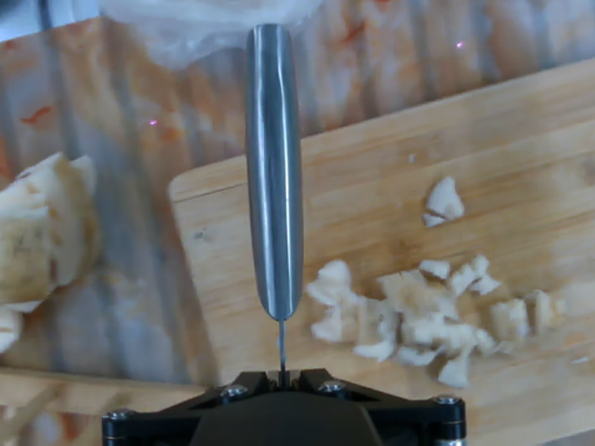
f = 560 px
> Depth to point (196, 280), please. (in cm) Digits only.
36.4
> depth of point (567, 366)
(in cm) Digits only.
37.2
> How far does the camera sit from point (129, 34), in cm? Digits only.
37.4
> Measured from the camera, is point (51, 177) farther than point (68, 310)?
no
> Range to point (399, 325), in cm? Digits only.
35.8
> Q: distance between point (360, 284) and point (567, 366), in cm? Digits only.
14.7
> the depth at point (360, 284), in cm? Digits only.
36.6
